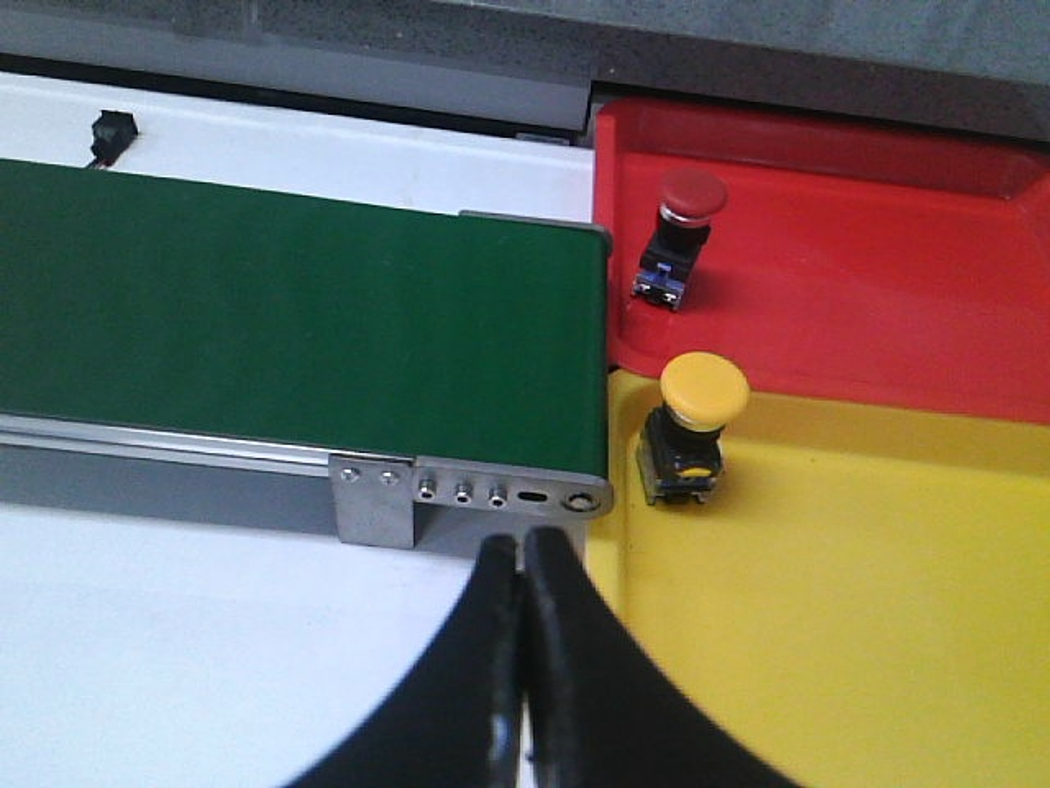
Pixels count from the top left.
- Where would the red button located at (x=691, y=189) land, top or bottom, once the image is given a quarter-turn counterclockwise?
A. top
B. bottom
- A. top
- Suppose another picture is butted against this photo's left edge. Is the red button located at (x=691, y=189) nearer that shared border than the opposite edge?
A. yes
B. no
- B. no
